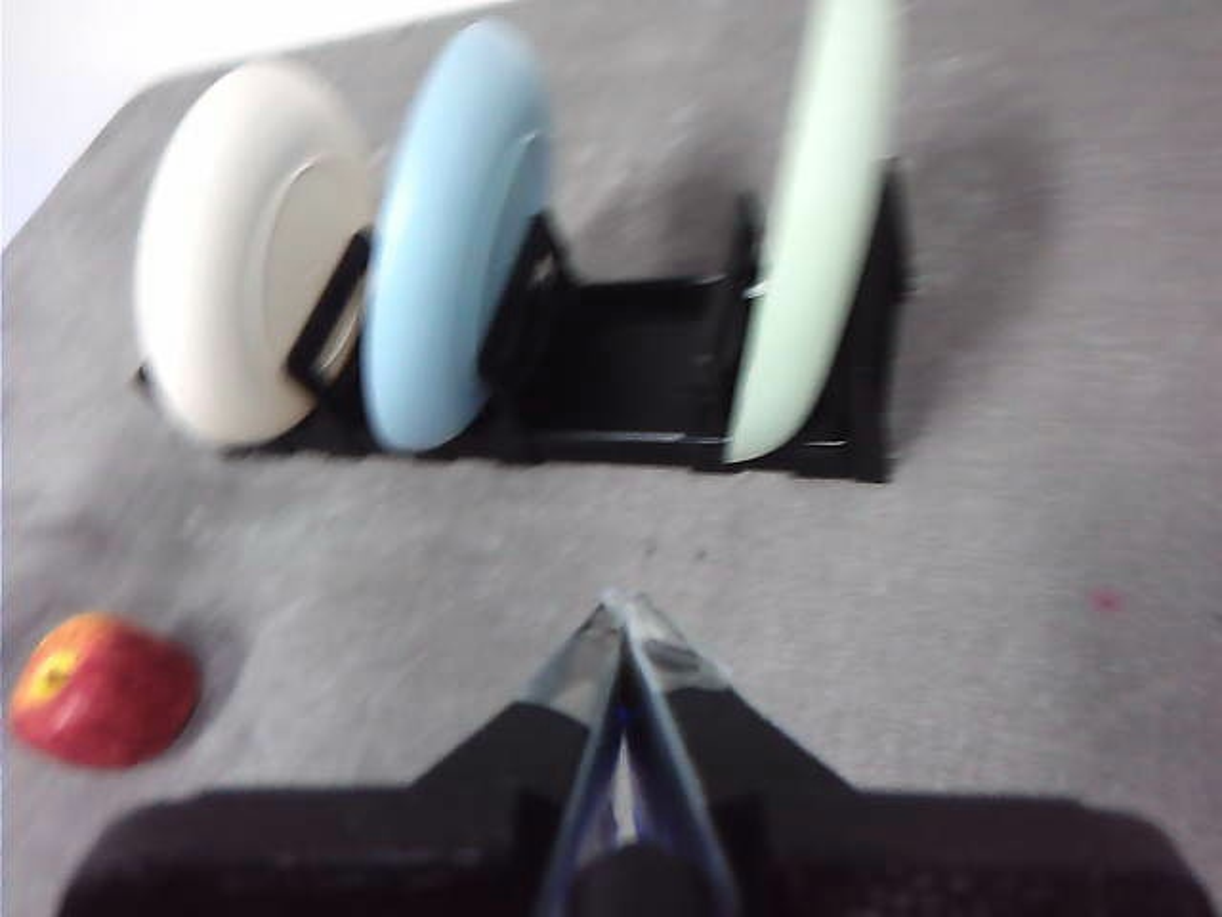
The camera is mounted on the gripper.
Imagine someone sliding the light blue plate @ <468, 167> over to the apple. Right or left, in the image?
left
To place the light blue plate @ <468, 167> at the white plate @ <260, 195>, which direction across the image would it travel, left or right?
left
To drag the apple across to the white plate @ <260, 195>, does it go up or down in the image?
up
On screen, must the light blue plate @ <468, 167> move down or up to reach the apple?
down
